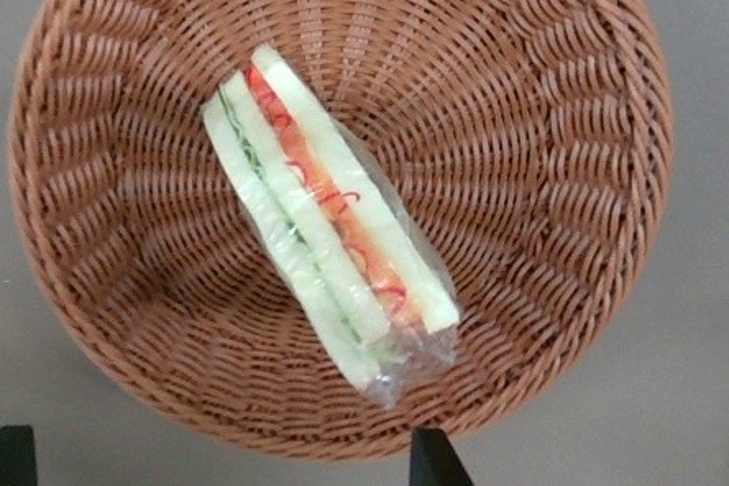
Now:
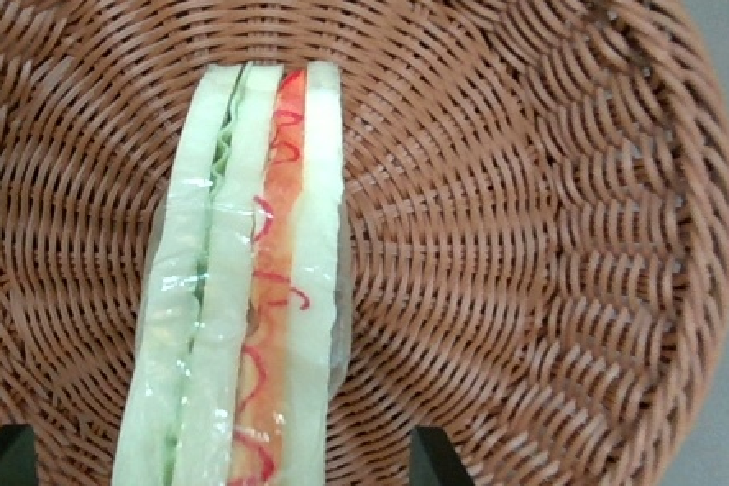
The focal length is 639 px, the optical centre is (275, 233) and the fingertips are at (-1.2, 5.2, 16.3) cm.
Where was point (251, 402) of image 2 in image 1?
[369, 269]
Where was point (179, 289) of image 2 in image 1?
[288, 245]
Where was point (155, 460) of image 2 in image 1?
[343, 334]
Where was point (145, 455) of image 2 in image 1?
[337, 335]
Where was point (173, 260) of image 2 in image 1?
[273, 233]
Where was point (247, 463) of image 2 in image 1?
[389, 301]
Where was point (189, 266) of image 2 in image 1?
[284, 229]
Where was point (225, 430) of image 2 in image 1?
[364, 294]
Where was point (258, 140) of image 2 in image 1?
[262, 127]
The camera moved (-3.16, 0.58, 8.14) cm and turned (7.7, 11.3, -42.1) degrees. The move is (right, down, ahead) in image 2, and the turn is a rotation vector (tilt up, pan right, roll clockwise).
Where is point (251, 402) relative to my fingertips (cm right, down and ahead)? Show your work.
In image 1: (369, 269)
Lens distortion: small
With the camera's turn undone = (369, 269) rotated by (-7.7, -11.3, 42.1) degrees = (174, 359)
Parallax in x = 174 - 251 = -77 px
Pixels from centre = 174 - 275 = -101 px
Depth = (focal length * move right - pixels from centre * move ahead) / parallax = (639 * (-3.16) - (-101) * 8.14) / (-77) = (-2019.24 - (-822.14)) / (-77) = -1197.1 / (-77) = 15.5 cm
Right of the camera = (x - centre x) * depth / focal length = (251 - 275) * 15.5 / 639 = -0.6 cm
Down from the camera = (y - centre y) * depth / focal length = (402 - 233) * 15.5 / 639 = 4.1 cm
From the fingertips = (right, down, depth) - fingertips = (-0.6, 4.1, 15.5) - (-1.2, 5.2, 16.3) = (0.6, -1.1, -0.8) cm
If I closed now, would that point be between the fingertips? maybe
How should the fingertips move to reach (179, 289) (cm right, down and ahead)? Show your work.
In image 1: (288, 245)
Lens distortion: small
With the camera's turn undone = (288, 245) rotated by (-7.7, -11.3, 42.1) degrees = (129, 286)
Parallax in x = 129 - 179 = -50 px
Pixels from centre = 129 - 275 = -146 px
Depth = (focal length * move right - pixels from centre * move ahead) / parallax = (639 * (-3.16) - (-146) * 8.14) / (-50) = (-2019.24 - (-1188.44)) / (-50) = -830.8 / (-50) = 16.6 cm
Right of the camera = (x - centre x) * depth / focal length = (179 - 275) * 16.6 / 639 = -2.5 cm
Down from the camera = (y - centre y) * depth / focal length = (289 - 233) * 16.6 / 639 = 1.5 cm
From the fingertips = (right, down, depth) - fingertips = (-2.5, 1.5, 16.6) - (-1.2, 5.2, 16.3) = (-1.3, -3.7, 0.3) cm
If I closed now, would that point be between the fingertips? no
